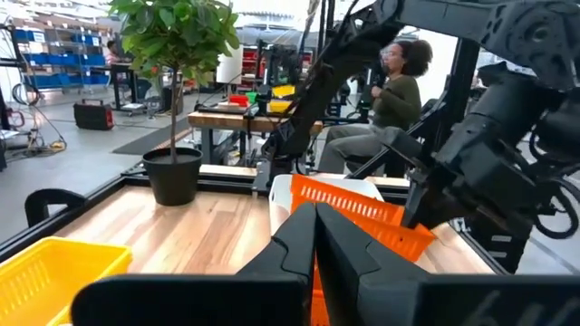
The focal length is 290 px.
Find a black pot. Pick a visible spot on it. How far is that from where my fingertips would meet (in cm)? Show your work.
Where the fingertips would meet: pixel (319, 216), depth ≈ 11.0 cm
Black pot: pixel (172, 177), depth ≈ 57.9 cm
Ahead = object depth - fingertip depth = 57.9 - 11.0 = 46.9 cm
Right of the fingertips ≈ -24.6 cm
Down from the fingertips ≈ 0.3 cm
Distance = √(ahead² + right² + down²) = √(46.9² + (-24.6)² + 0.3²) = 53.0 cm
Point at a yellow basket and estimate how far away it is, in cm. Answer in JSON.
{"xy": [61, 263], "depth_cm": 35.6}
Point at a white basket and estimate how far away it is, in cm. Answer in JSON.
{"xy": [278, 207], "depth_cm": 46.5}
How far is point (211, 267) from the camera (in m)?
0.434
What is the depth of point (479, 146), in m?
0.292
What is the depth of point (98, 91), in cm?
521.7
